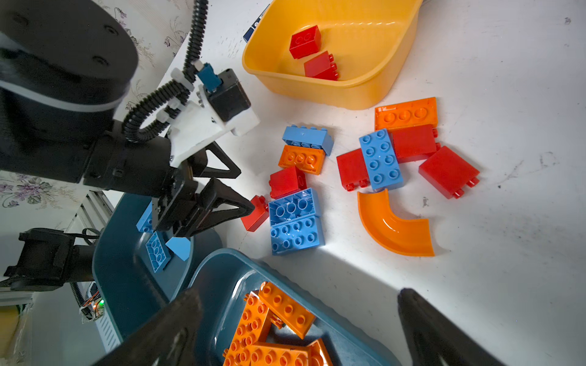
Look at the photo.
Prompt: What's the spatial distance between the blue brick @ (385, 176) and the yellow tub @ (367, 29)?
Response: 23.1 cm

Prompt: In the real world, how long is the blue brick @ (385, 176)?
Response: 6.5 cm

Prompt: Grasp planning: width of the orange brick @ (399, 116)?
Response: 2.9 cm

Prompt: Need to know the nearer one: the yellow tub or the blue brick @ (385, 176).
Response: The blue brick

